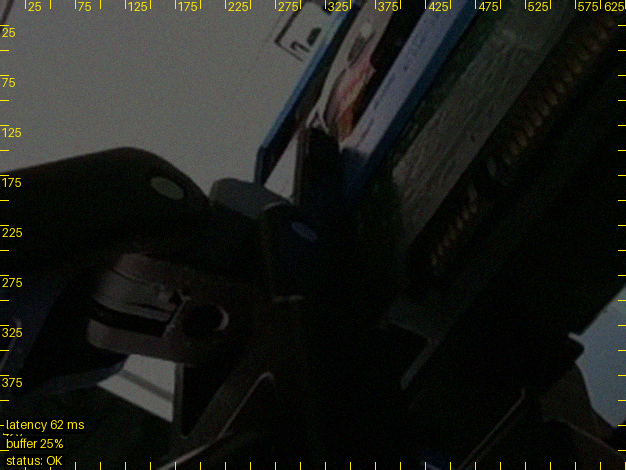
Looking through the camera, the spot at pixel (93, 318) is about 114 mm away.
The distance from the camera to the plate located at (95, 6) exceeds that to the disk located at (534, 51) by 310 mm.
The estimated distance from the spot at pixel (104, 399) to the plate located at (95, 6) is 1300 mm.
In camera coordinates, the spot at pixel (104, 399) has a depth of 1608 mm.
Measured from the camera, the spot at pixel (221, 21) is 419 mm away.
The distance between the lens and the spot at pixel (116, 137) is 453 mm.
